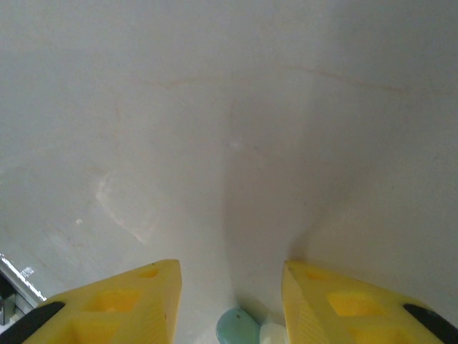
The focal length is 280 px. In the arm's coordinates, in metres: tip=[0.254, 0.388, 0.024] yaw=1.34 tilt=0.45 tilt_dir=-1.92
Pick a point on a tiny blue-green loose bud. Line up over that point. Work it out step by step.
Tiny blue-green loose bud: pixel (238, 326)
Going straight down, the gripper lands at: (242, 256)
Error right in the image ≈ 0.003 m
Error up in the image ≈ -0.026 m
Image right, in the arm's axes = (cos(yaw), sin(yaw)) = (cos(1.34), sin(1.34)) = (0.229, 0.973)
Image up, in the arm's axes = (-sin(yaw), cos(yaw)) = (-0.973, 0.229)
Move = error right × image right + error up × image up = 0.003 × (0.229, 0.973) + (-0.026) × (-0.973, 0.229) = (0.026, -0.003) m
Goal = tip + move = (0.254, 0.388) + (0.026, -0.003) = (0.280, 0.385) m
Length of the move = √(0.026² + (-0.003)²) = 0.026 m
Lined up to begin with (within 0.02 m)? 0.026 ≥ 0.02, so no
